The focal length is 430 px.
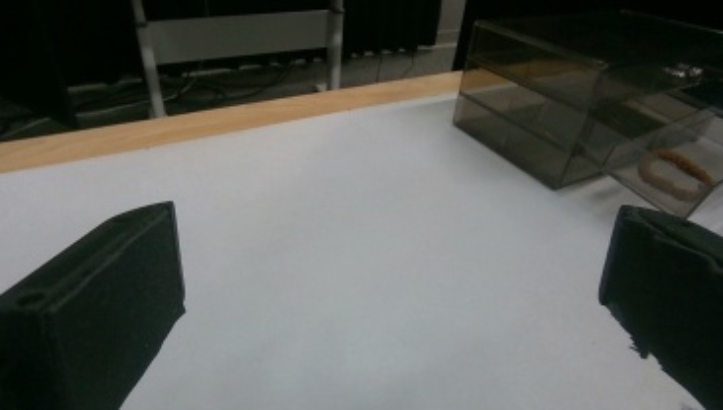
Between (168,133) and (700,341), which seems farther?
(168,133)

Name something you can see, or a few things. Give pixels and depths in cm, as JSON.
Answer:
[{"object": "drawer box", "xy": [566, 105], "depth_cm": 32.8}]

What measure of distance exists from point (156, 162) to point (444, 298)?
0.250 meters

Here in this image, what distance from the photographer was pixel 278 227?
0.954 ft

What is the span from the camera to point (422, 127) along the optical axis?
1.419ft

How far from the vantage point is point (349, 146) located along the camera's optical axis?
387 millimetres

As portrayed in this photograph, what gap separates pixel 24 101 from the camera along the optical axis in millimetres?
1485

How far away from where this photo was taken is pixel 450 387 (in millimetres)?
207

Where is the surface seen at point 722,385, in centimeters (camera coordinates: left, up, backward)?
(-5.6, -2.8, -6.8)

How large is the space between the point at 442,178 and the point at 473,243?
0.081 m

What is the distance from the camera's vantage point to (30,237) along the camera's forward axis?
0.263 m

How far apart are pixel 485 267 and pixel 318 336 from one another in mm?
118

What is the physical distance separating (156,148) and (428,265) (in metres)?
0.249

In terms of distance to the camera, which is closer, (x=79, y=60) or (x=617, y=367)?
(x=617, y=367)

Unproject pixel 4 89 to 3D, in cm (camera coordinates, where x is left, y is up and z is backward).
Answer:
(132.1, 42.7, -153.8)

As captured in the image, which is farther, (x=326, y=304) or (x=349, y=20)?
(x=349, y=20)

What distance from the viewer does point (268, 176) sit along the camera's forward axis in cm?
34.0

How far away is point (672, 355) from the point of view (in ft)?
0.250
